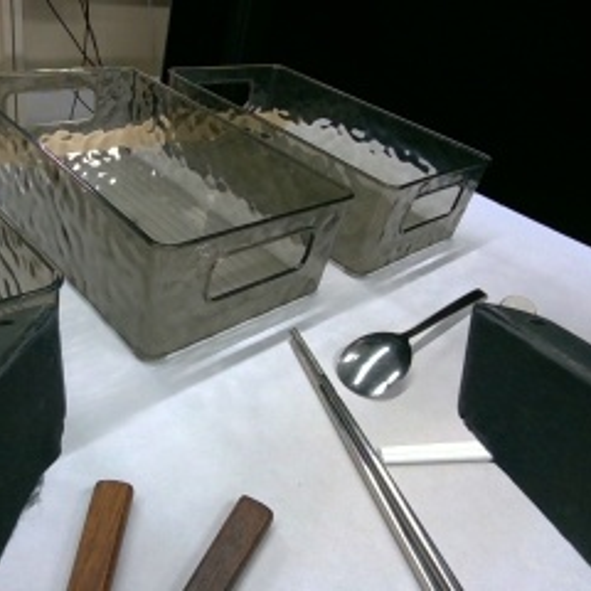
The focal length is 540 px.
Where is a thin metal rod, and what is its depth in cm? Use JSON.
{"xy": [429, 560], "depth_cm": 22.9}
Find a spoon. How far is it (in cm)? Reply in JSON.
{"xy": [375, 355], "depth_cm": 31.7}
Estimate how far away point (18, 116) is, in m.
0.434
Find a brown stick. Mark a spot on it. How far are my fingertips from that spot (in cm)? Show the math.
Where the fingertips would meet: at (266, 331), depth ≈ 11.4 cm
Brown stick: at (114, 491), depth ≈ 21.8 cm
Forward = object depth - fingertip depth = 21.8 - 11.4 = 10.4 cm
Right of the fingertips ≈ -5.3 cm
Down from the fingertips ≈ 7.2 cm
Total distance = √(forward² + right² + down²) = √(10.4² + (-5.3)² + 7.2²) = 13.7 cm
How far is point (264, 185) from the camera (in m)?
0.390
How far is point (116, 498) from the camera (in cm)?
21.6
